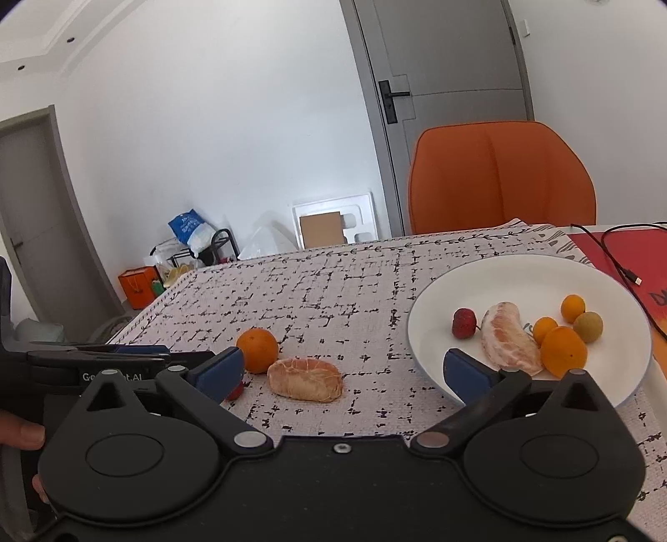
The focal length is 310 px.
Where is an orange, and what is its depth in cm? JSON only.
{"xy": [258, 345], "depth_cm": 26.6}
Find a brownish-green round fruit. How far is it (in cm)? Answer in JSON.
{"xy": [587, 324], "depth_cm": 19.1}
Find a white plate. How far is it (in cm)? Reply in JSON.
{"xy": [531, 281], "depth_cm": 26.5}
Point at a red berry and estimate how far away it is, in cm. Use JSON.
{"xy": [464, 324], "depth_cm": 24.0}
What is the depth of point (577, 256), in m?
0.296
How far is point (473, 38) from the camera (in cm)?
113.1
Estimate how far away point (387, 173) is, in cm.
157.9
